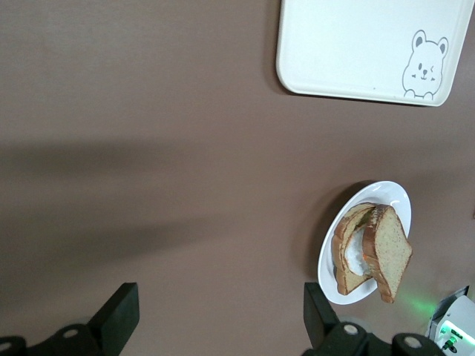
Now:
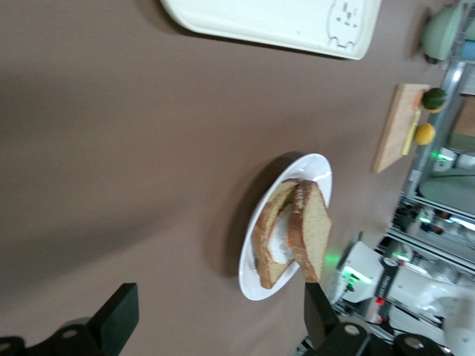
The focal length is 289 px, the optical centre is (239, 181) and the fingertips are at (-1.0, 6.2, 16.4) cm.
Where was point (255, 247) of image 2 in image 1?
[334, 256]
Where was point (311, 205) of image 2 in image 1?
[385, 224]
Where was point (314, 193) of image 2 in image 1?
[389, 215]
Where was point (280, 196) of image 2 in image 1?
[357, 213]
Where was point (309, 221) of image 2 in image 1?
[383, 237]
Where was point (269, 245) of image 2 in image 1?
[345, 253]
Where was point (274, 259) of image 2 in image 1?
[350, 268]
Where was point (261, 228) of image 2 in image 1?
[339, 237]
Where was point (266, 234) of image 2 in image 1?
[344, 244]
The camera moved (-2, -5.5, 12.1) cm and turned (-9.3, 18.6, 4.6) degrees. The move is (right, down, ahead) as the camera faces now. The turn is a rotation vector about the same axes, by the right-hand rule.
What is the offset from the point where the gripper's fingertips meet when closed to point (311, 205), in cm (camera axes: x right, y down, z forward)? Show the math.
In image 1: (385, 224)
Lens distortion: small
Corrected for the turn = (385, 224) rotated by (9.3, -18.6, -4.6) degrees = (281, 168)
Disparity in y = 168 - 205 = -37 px
Pixels from centre = 168 - 181 = -13 px
Depth = (focal length × move down - pixels from centre × move ahead) / disparity = (289 × (-5.5) - (-13) × 12.1) / (-37) = (-1589.5 - (-157.3)) / (-37) = -1432.2 / (-37) = 38.7 cm
Right of the camera = (x - centre x) × depth / focal length = (311 - 239) × 38.7 / 289 = 9.6 cm
Down from the camera = (y - centre y) × depth / focal length = (205 - 181) × 38.7 / 289 = 3.2 cm
Offset = (right, down, depth) - fingertips = (9.6, 3.2, 38.7) - (-1.0, 6.2, 16.4) = (10.6, -3.0, 22.3) cm
Between the fingers? no
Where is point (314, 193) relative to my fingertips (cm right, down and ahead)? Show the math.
In image 1: (389, 215)
Lens distortion: small
Corrected for the turn = (389, 215) rotated by (9.3, -18.6, -4.6) degrees = (284, 159)
Disparity in y = 159 - 193 = -34 px
Pixels from centre = 159 - 181 = -22 px
Depth = (focal length × move down - pixels from centre × move ahead) / disparity = (289 × (-5.5) - (-22) × 12.1) / (-34) = (-1589.5 - (-266.2)) / (-34) = -1323.3 / (-34) = 38.9 cm
Right of the camera = (x - centre x) × depth / focal length = (314 - 239) × 38.9 / 289 = 10.1 cm
Down from the camera = (y - centre y) × depth / focal length = (193 - 181) × 38.9 / 289 = 1.6 cm
Offset = (right, down, depth) - fingertips = (10.1, 1.6, 38.9) - (-1.0, 6.2, 16.4) = (11.1, -4.6, 22.5) cm
Between the fingers? no
